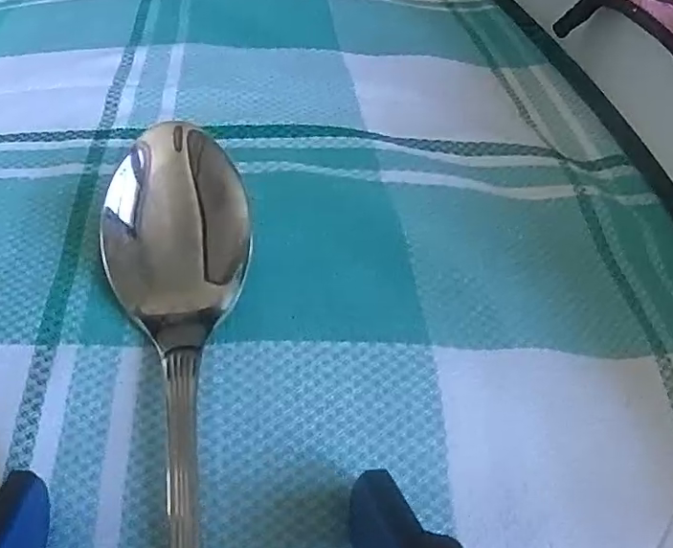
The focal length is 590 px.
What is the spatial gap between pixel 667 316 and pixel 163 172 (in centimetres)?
16.4

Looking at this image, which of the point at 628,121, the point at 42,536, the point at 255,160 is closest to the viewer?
the point at 42,536

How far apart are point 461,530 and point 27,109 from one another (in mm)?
210

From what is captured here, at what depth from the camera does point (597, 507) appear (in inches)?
4.99

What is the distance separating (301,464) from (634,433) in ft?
0.304

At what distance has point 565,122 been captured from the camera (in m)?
0.247

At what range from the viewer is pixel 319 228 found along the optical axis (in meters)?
0.176

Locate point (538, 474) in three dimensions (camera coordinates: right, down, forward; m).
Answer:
(0.051, 0.046, 0.131)

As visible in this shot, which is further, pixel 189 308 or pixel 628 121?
pixel 628 121

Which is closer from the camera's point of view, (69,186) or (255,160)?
(69,186)

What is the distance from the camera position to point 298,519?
115 millimetres

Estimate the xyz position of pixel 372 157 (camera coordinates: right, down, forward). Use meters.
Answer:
(0.014, -0.041, 0.206)

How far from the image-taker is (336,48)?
26.6 centimetres

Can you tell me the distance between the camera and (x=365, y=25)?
0.292 m

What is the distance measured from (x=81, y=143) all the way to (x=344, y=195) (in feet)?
0.308

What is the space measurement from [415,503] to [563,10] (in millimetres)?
270

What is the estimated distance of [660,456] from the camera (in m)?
0.139

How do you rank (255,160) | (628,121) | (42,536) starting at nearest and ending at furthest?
(42,536), (255,160), (628,121)

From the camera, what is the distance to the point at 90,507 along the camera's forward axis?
10.7cm

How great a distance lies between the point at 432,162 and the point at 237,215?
3.48 inches

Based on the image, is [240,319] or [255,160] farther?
[255,160]

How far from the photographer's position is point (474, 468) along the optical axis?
130mm

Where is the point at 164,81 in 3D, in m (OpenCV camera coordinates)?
(-0.068, -0.080, 0.226)
